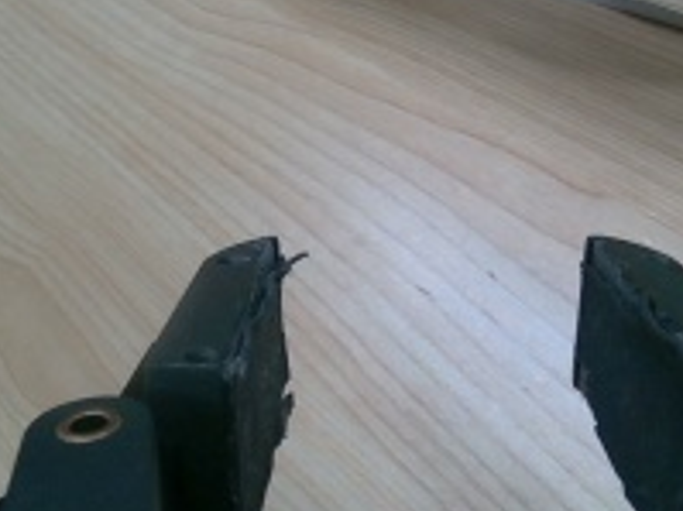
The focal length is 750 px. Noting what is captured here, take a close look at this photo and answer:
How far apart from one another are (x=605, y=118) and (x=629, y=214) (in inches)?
1.24

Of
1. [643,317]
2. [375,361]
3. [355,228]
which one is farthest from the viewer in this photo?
[355,228]

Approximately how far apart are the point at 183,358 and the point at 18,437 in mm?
155

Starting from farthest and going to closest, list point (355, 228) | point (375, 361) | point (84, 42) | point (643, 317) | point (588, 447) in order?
1. point (84, 42)
2. point (355, 228)
3. point (375, 361)
4. point (588, 447)
5. point (643, 317)

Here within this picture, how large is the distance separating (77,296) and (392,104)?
110mm

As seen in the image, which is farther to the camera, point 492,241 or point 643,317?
point 492,241

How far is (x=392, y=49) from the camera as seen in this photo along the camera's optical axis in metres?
0.24

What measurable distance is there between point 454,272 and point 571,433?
0.05m

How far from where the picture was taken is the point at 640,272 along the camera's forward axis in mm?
88

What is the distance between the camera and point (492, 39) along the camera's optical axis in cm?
22.7

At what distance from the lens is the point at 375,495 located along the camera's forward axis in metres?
0.17

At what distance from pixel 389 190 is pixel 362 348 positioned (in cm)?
4.8

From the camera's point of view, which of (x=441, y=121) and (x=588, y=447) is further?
(x=441, y=121)

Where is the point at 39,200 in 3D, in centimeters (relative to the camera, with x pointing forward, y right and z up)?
(25.2, -10.0, 1.8)

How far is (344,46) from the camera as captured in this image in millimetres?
245

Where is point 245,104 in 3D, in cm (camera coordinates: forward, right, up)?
(24.5, -3.1, 4.9)

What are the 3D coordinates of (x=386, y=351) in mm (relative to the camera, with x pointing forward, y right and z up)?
(183, 11, -24)

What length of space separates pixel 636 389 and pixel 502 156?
0.417 ft

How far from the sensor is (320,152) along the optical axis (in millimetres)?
224

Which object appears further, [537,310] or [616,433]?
[537,310]

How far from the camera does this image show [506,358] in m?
0.17

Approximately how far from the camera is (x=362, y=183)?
0.698 feet

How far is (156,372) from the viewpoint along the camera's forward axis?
72 mm
